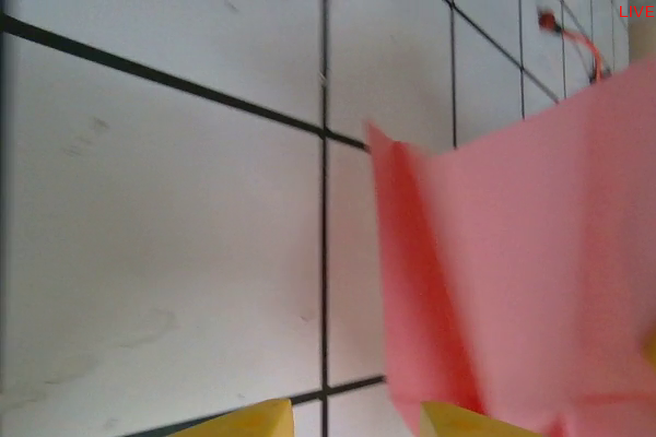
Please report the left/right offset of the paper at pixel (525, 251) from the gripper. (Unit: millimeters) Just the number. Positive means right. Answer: +57
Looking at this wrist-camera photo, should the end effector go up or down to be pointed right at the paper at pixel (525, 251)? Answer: up
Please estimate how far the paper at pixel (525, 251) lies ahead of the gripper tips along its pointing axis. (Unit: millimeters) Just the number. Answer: 62
